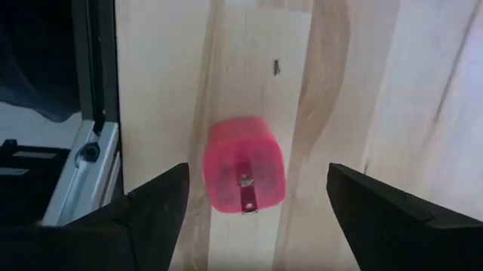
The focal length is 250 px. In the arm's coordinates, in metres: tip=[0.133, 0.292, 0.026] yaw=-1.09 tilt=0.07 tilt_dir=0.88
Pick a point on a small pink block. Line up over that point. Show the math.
Small pink block: at (244, 175)
Spot straight below the gripper: (263, 176)
Gap right in the image ≈ -0.008 m
Gap up in the image ≈ 0.004 m
Image right, in the arm's axes = (cos(yaw), sin(yaw)) = (cos(-1.09), sin(-1.09)) = (0.462, -0.887)
Image up, in the arm's axes = (-sin(yaw), cos(yaw)) = (0.887, 0.462)
Move = gap right · image right + gap up · image up = -0.008 · (0.462, -0.887) + 0.004 · (0.887, 0.462) = (0.000, 0.009) m
New position = tip + move = (0.133, 0.292) + (0.000, 0.009) = (0.133, 0.301) m
Length of the move = √(0.000² + 0.009²) = 0.009 m
Lined up before moving (within 0.02 m)? 0.009 < 0.02, so yes
